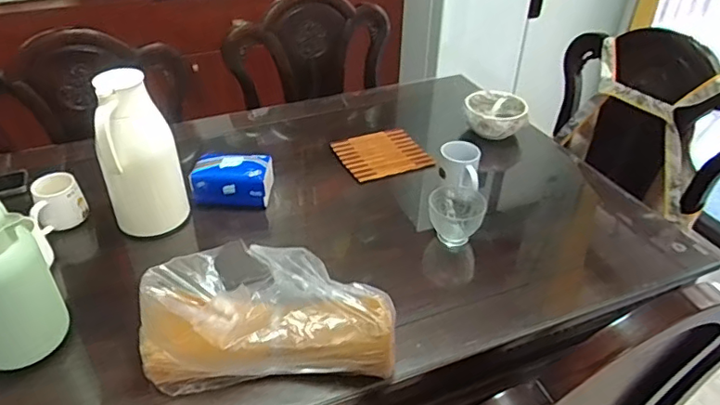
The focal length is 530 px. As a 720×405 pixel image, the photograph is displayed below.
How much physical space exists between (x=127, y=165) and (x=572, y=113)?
4.279ft

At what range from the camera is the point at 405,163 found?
50.93 inches

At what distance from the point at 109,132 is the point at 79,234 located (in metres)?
0.321

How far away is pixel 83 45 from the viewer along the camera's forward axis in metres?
1.364

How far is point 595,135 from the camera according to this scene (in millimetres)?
1628

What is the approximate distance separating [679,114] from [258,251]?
1136mm

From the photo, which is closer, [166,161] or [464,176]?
[166,161]

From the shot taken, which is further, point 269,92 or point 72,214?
point 269,92

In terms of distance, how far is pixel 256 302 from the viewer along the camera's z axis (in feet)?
2.506

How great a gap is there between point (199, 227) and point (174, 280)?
1.192 feet

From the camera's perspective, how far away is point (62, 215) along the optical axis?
103.7cm

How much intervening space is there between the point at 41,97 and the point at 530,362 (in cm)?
131.3

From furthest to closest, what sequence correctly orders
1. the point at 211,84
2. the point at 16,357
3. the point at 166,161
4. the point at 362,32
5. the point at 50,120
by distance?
the point at 211,84, the point at 362,32, the point at 50,120, the point at 166,161, the point at 16,357

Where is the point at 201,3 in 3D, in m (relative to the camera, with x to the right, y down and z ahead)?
(-0.604, -0.760, 1.989)

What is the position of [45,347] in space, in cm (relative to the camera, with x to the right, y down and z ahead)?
(-48.2, 22.2, 79.8)

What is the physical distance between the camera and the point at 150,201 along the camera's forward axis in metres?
1.016

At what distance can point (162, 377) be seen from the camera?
2.530ft

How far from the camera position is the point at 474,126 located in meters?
1.394

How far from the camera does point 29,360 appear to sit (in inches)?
30.92

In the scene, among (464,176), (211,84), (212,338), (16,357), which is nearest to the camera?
(212,338)

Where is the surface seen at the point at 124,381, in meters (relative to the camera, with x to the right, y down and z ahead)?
(-0.456, 0.346, 1.018)

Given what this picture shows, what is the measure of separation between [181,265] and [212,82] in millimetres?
1438
